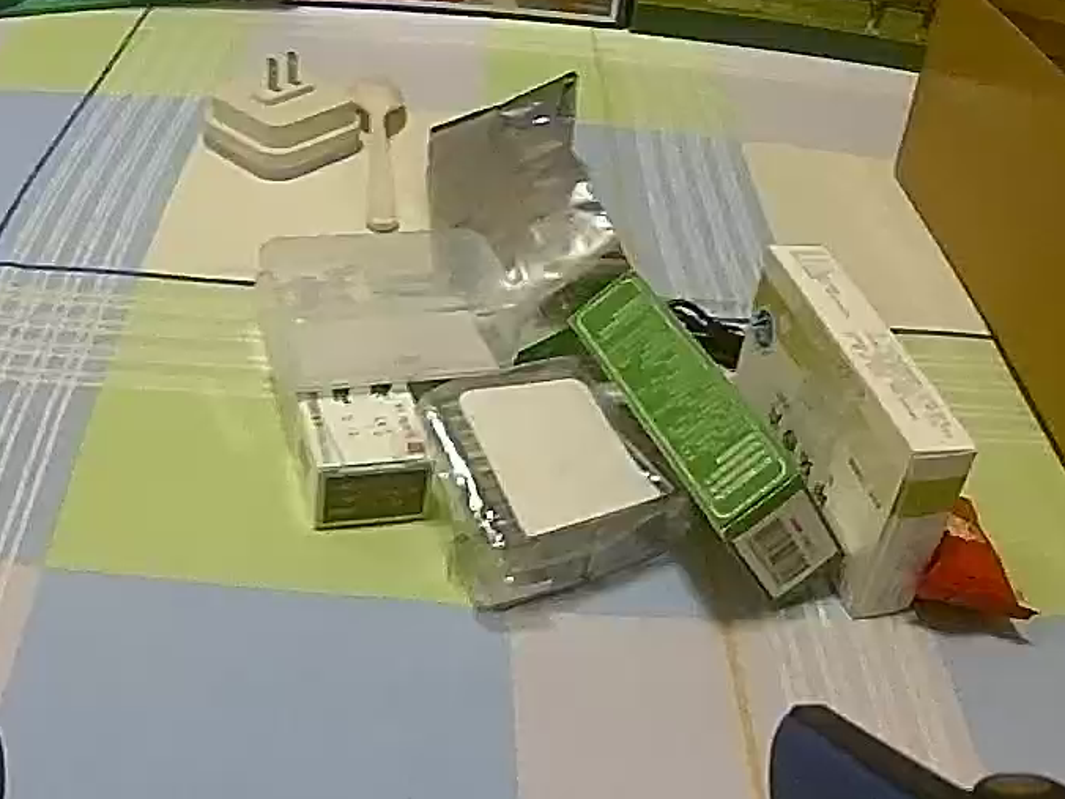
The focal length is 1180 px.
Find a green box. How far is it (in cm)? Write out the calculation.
Position in the image: (682, 399)
Edges: (666, 466), (746, 404)
Apparent span = √((746 - 666)² + (466 - 404)²) = 101 px
Physical span ≈ 3.2 cm
Distance = focal length × physical span / apparent span = 1180 × 3.2 / 101 = 37.4 cm
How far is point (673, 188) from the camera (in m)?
0.580
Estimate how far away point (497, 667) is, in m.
0.346
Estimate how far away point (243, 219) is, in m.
0.531
